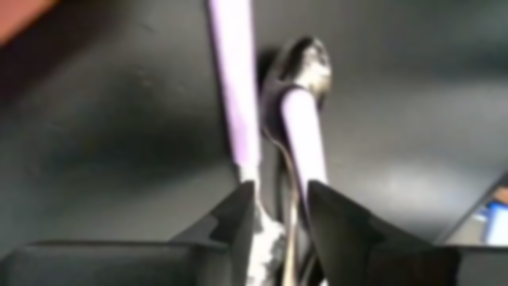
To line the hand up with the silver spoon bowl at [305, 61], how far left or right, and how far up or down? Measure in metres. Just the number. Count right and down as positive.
0.012, -0.052
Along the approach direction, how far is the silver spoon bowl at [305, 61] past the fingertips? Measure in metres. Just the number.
0.024
